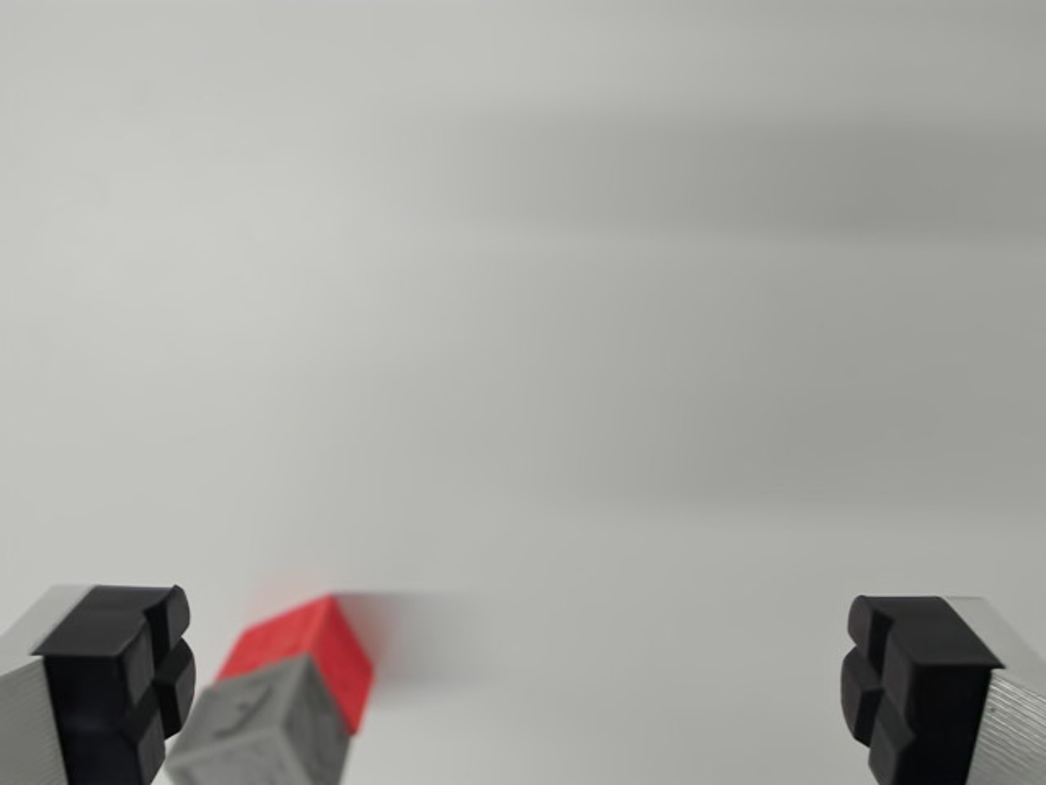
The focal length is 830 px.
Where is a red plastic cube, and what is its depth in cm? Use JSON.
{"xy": [316, 650], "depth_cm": 39.6}
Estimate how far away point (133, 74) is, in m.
0.370
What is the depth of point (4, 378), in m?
0.404
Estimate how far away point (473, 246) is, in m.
0.393
